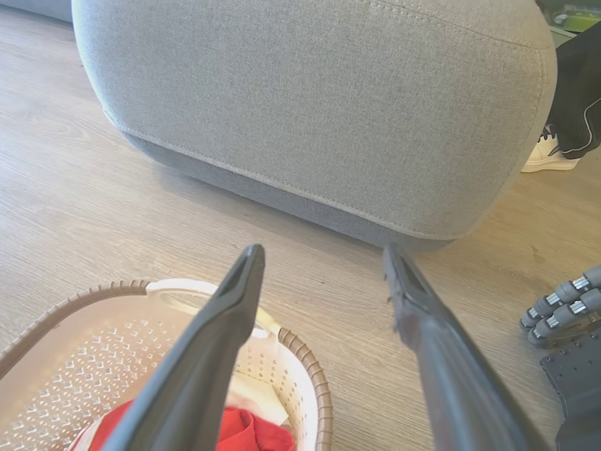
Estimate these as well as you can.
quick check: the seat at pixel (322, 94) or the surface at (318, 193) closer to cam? The seat at pixel (322, 94)
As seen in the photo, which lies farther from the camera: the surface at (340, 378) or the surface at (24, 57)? The surface at (24, 57)
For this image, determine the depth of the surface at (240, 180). 44.7 cm
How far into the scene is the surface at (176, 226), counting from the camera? 50.5 cm
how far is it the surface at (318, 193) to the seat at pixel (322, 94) 12.9 cm
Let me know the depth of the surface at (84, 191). 53.4 cm
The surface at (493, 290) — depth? 47.6 cm
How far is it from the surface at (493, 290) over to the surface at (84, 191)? 69.2 cm
